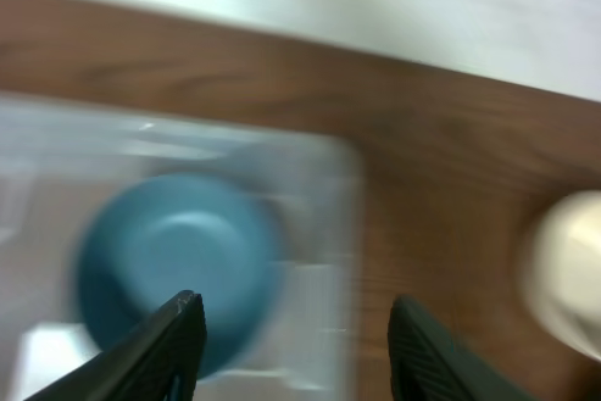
sideways offset the blue bowl at x=182, y=235 vs gripper
Report lengths in centimeters.
=> Left: 10 centimetres
how much further does the gripper need to advance to be level with the blue bowl at x=182, y=235
Report lengths in centimeters.
=> 24 centimetres
